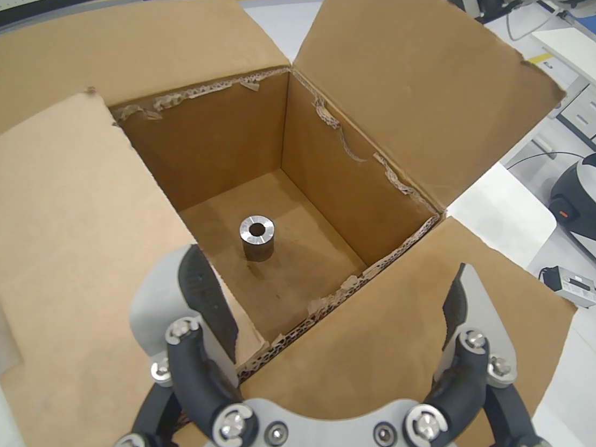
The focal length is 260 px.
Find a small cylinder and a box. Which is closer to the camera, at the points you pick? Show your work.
Small cylinder: at (256, 230), depth ≈ 31.4 cm
Box: at (400, 99), depth ≈ 22.6 cm
Comparison: 22.6 < 31.4
Closer: box
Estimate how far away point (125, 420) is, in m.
0.114
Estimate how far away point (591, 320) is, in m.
1.232
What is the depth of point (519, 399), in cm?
7.5
